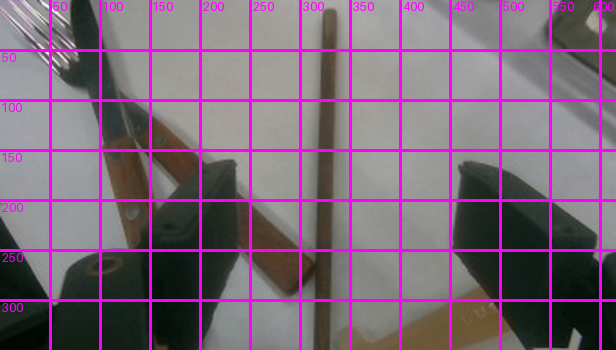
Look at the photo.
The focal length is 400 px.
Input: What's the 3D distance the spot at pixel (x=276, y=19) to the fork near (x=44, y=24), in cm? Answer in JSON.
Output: {"answer_cm": 12.1}
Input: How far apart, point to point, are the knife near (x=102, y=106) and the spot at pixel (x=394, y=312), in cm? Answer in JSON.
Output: {"answer_cm": 15.9}
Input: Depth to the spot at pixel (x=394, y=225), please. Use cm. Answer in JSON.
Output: {"answer_cm": 16.4}
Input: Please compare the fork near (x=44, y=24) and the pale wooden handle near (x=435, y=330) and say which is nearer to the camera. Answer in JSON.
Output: {"answer": "pale wooden handle"}
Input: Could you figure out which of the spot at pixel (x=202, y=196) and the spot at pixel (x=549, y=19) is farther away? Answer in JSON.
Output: {"answer": "spot at pixel (x=549, y=19)"}
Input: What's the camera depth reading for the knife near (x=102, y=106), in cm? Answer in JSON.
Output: {"answer_cm": 18.5}
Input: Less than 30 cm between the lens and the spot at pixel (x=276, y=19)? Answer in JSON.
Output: {"answer": true}
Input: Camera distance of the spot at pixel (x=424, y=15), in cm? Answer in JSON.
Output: {"answer_cm": 19.6}
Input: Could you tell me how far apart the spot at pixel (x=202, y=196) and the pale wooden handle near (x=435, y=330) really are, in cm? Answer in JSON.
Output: {"answer_cm": 10.6}
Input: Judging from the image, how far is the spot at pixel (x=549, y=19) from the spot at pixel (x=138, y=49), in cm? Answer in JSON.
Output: {"answer_cm": 20.7}
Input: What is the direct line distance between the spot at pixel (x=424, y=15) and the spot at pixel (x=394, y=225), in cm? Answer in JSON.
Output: {"answer_cm": 10.9}
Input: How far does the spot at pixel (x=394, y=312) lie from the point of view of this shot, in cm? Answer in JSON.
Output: {"answer_cm": 15.4}
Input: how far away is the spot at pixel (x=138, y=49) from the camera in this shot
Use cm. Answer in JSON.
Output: {"answer_cm": 20.3}
